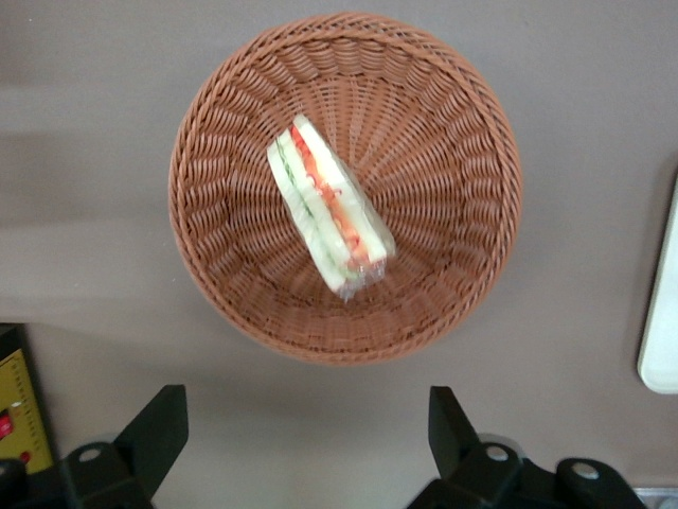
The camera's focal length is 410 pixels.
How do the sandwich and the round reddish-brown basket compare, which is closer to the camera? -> the sandwich
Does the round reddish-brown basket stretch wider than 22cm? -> yes
